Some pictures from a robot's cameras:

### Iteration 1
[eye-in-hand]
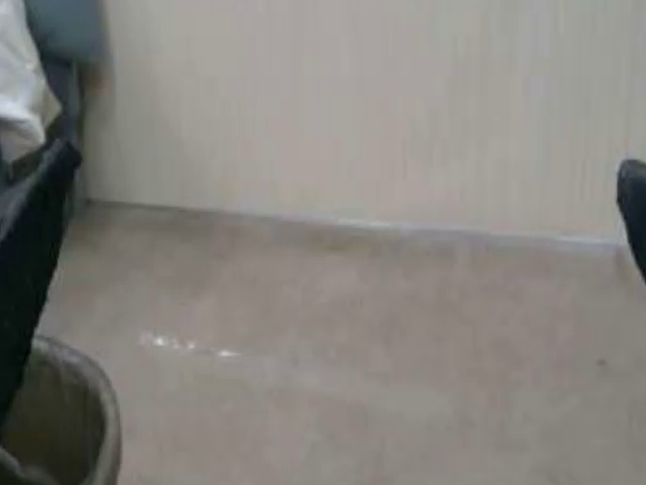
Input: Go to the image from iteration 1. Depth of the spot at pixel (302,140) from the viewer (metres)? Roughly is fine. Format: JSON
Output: {"answer_m": 1.3}
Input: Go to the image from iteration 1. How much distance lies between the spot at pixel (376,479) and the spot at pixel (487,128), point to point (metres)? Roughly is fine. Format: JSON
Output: {"answer_m": 0.6}

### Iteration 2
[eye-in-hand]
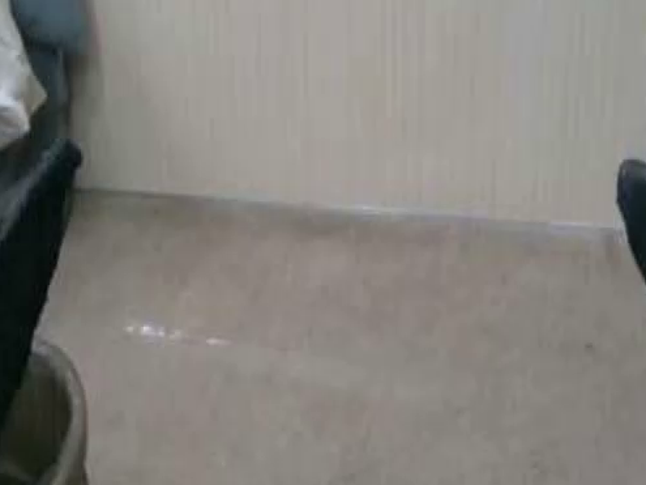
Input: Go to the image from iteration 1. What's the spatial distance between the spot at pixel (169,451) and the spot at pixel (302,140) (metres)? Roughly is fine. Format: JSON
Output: {"answer_m": 0.6}
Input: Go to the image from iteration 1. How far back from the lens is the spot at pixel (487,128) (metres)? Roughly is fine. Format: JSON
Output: {"answer_m": 1.2}
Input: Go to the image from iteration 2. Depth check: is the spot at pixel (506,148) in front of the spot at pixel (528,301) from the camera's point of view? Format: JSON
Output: {"answer": false}
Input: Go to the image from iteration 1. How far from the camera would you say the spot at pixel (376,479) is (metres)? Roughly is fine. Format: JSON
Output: {"answer_m": 0.8}
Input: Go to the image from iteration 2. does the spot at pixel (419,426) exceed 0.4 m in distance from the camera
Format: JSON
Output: {"answer": true}
